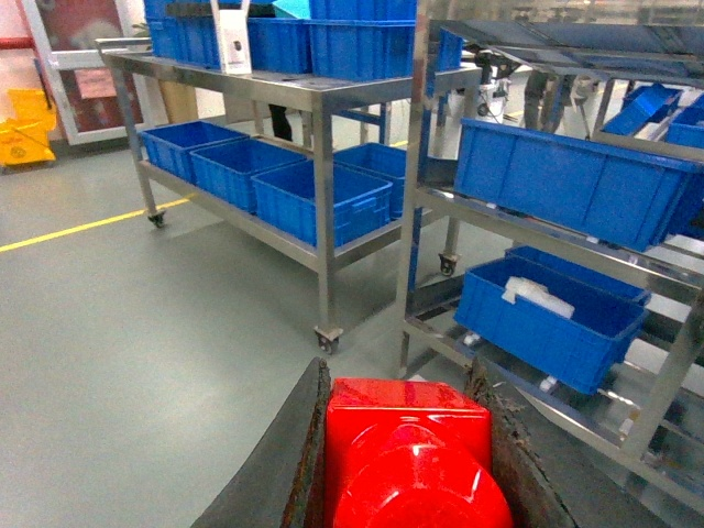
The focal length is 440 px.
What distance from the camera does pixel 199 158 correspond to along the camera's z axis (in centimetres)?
183.0

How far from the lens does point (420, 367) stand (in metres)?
1.56

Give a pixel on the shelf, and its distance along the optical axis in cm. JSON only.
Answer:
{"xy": [414, 184], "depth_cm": 112.0}

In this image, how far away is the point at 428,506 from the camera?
0.06m

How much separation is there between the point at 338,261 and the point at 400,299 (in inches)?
10.02

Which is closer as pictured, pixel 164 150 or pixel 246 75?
pixel 246 75

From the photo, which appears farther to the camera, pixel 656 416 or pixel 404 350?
pixel 404 350

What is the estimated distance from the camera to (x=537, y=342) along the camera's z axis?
1162mm

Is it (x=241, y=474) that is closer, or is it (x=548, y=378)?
(x=241, y=474)

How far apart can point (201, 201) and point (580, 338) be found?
154.4 centimetres

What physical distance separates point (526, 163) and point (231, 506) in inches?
40.40

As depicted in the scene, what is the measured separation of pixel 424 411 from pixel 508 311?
1.19 m

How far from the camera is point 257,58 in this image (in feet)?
5.38

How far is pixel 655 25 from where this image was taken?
68.3 cm

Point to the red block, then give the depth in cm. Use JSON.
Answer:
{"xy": [409, 455], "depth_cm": 7.3}

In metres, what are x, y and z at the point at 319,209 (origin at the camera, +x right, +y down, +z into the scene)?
(-0.115, -0.195, 1.309)

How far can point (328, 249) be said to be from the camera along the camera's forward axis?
137.3 cm

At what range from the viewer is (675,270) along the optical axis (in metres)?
0.79

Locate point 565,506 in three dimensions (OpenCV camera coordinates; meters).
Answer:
(0.030, 0.034, 0.064)
